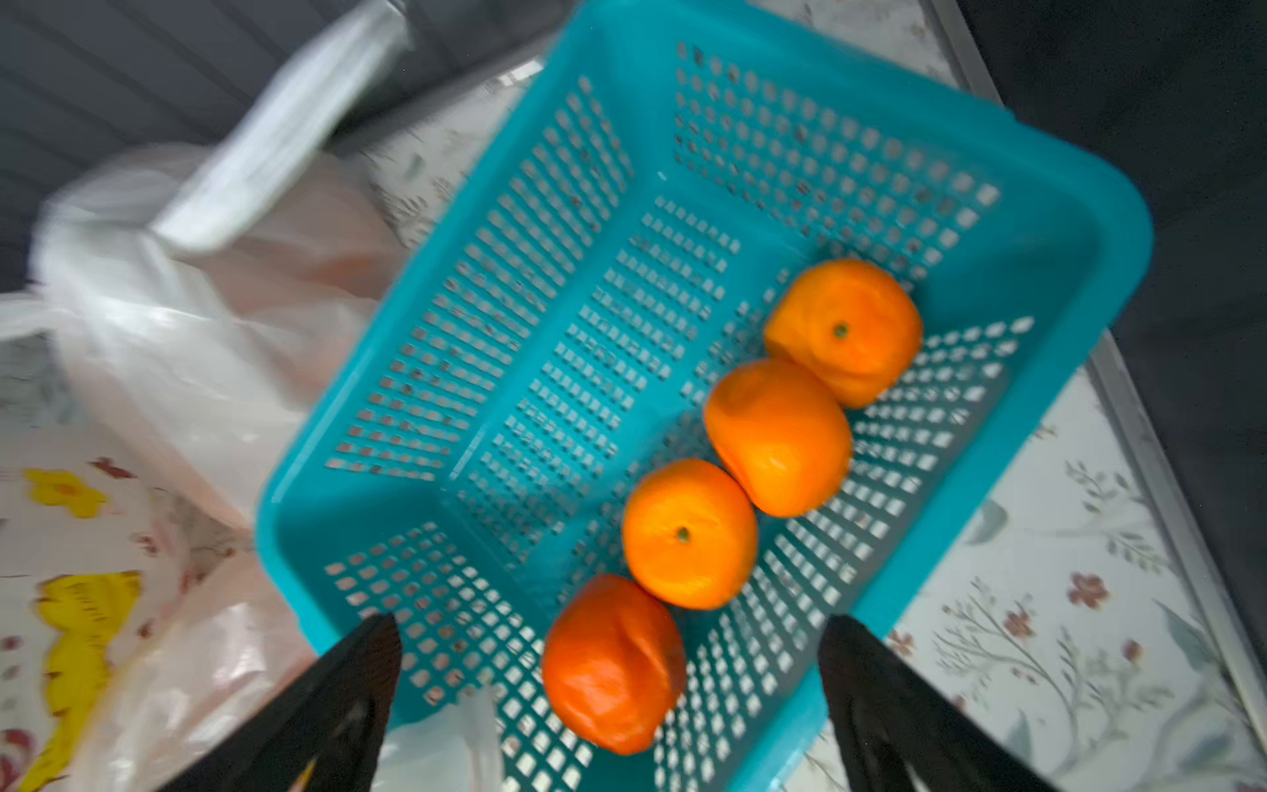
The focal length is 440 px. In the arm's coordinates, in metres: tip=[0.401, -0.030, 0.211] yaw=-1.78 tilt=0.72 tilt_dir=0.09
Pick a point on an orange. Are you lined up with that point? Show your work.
Orange: pixel (688, 529)
Spot straight below the gripper: (684, 558)
Gap right in the picture ≈ 0.002 m
Gap up in the picture ≈ 0.014 m
Picture right, in the arm's axes = (cos(yaw), sin(yaw)) = (cos(-1.78), sin(-1.78)) = (-0.208, -0.978)
Picture up, in the arm's axes = (-sin(yaw), cos(yaw)) = (0.978, -0.208)
Move = gap right × picture right + gap up × picture up = 0.002 × (-0.208, -0.978) + 0.014 × (0.978, -0.208) = (0.013, -0.005) m
Target = tip + move = (0.401, -0.030) + (0.013, -0.005) = (0.414, -0.035) m
Distance to move = √(0.013² + (-0.005)²) = 0.014 m
Lined up (within 0.02 m)? 0.014 < 0.02, so yes
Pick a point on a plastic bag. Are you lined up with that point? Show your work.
Plastic bag: pixel (218, 262)
Spot straight below the gripper: (684, 558)
Gap right in the picture ≈ -0.226 m
Gap up in the picture ≈ 0.136 m
Picture right, in the arm's axes = (cos(yaw), sin(yaw)) = (cos(-1.78), sin(-1.78)) = (-0.208, -0.978)
Picture up, in the arm's axes = (-sin(yaw), cos(yaw)) = (0.978, -0.208)
Move = gap right × picture right + gap up × picture up = -0.226 × (-0.208, -0.978) + 0.136 × (0.978, -0.208) = (0.180, 0.193) m
Target = tip + move = (0.401, -0.030) + (0.180, 0.193) = (0.581, 0.163) m
Distance to move = √(0.180² + 0.193²) = 0.264 m
Lined up (within 0.02 m)? 0.264 ≥ 0.02, so no
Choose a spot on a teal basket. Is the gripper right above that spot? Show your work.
Teal basket: pixel (710, 152)
Spot straight below the gripper: (684, 558)
Gap right in the picture ≈ 0.021 m
Gap up in the picture ≈ 0.218 m
Picture right, in the arm's axes = (cos(yaw), sin(yaw)) = (cos(-1.78), sin(-1.78)) = (-0.208, -0.978)
Picture up, in the arm's axes = (-sin(yaw), cos(yaw)) = (0.978, -0.208)
Move = gap right × picture right + gap up × picture up = 0.021 × (-0.208, -0.978) + 0.218 × (0.978, -0.208) = (0.209, -0.066) m
Target = tip + move = (0.401, -0.030) + (0.209, -0.066) = (0.610, -0.096) m
Distance to move = √(0.209² + (-0.066)²) = 0.219 m
Lined up (within 0.02 m)? 0.219 ≥ 0.02, so no
